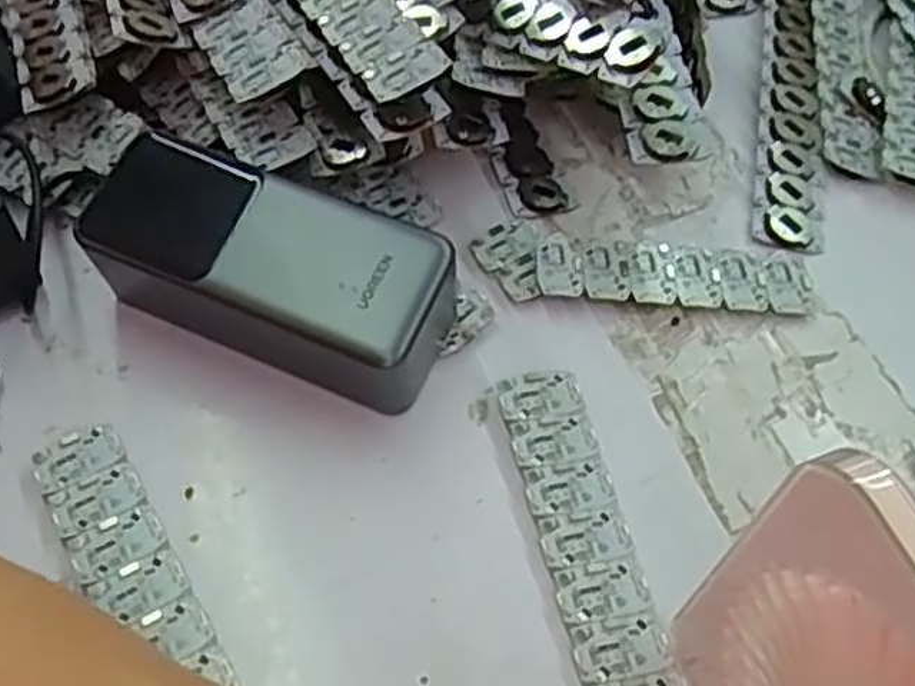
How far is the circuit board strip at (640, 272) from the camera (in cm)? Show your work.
Endpoints: (471, 253), (812, 296)
True size: about 13.7 cm
Size in the image = sqrt((812 - 471)^2 + (296 - 253)^2) = 344 px
Focal length: about 940 px
Depth = focal length * true size / size in the image = 940 * 13.7 / 344 = 37.4 cm
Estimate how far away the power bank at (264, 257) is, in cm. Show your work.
Endpoints: (95, 191), (445, 338)
True size: about 13.8 cm
Size in the image = sqrt((445 - 95)^2 + (338 - 191)^2) = 380 px
Depth = focal length * true size / size in the image = 940 * 13.8 / 380 = 34.1 cm
